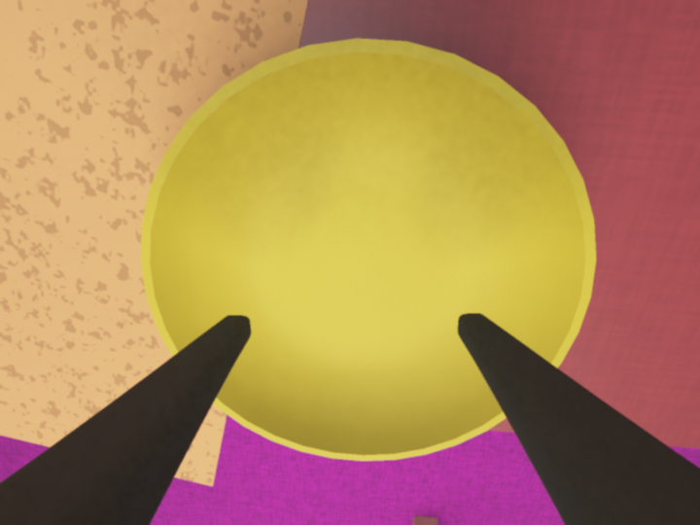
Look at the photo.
(1) Work out how far the gripper fingertips are from the bowl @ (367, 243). Measure in mm. No need to be exact. Format: JSON
Solution: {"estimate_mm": 37}
(2) In this picture, how far from the camera is pixel (544, 338)? Measure in mm. No need to be exact. Format: JSON
Solution: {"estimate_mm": 117}
(3) Is pixel (619, 320) found on the right side of the jaws from the camera's view? Format: JSON
Solution: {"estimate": true}
(4) Do we move right or left to line up with pixel (544, 338)? Format: JSON
Solution: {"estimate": "right"}
(5) State the lateral offset of pixel (609, 345) with respect to the gripper tips. Measure in mm. No need to be exact. Format: JSON Count right as positive.
Solution: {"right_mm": 108}
(6) how far is pixel (619, 320) in front of gripper along the direction its pointing
Measure in mm. No need to be exact. Format: JSON
Solution: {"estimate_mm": 35}
(7) Tell me the along-axis distance from the gripper's tips to pixel (609, 345). Measure in mm. No need to be exact. Format: JSON
Solution: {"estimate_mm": 35}
